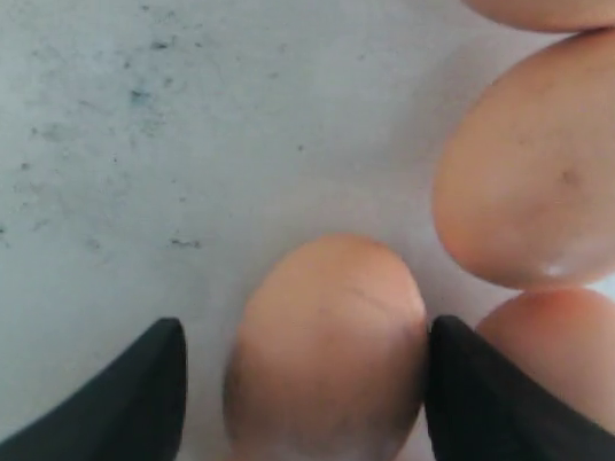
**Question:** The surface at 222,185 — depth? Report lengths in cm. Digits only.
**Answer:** 13.6

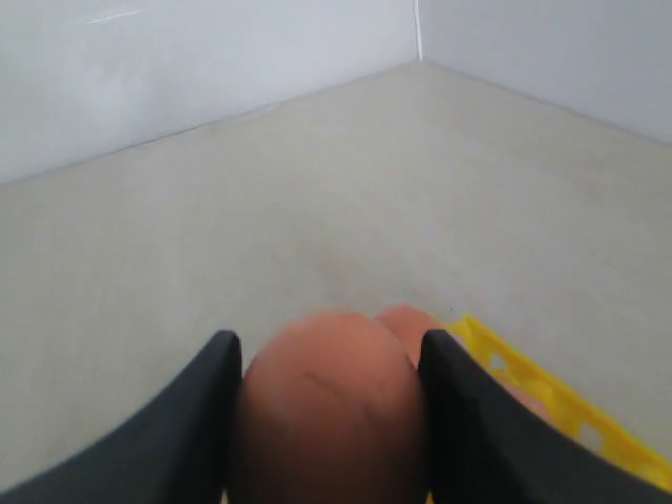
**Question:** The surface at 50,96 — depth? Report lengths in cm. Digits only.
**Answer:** 58.9

